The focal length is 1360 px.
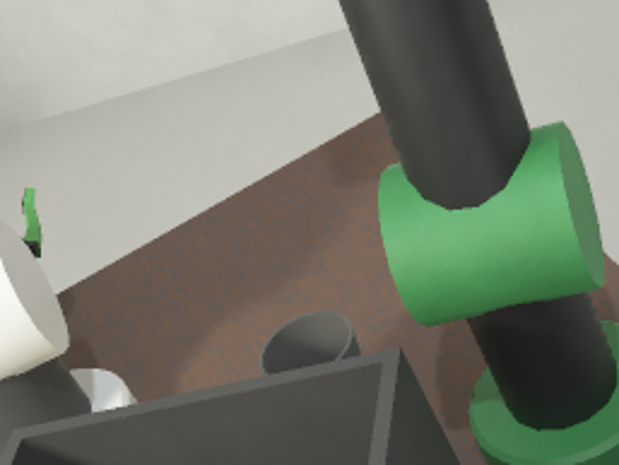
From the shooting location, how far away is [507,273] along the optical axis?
77.6cm

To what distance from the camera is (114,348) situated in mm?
1209

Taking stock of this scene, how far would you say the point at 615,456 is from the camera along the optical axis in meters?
0.848

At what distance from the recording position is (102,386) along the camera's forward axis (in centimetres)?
111.0

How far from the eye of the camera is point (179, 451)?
2.797ft
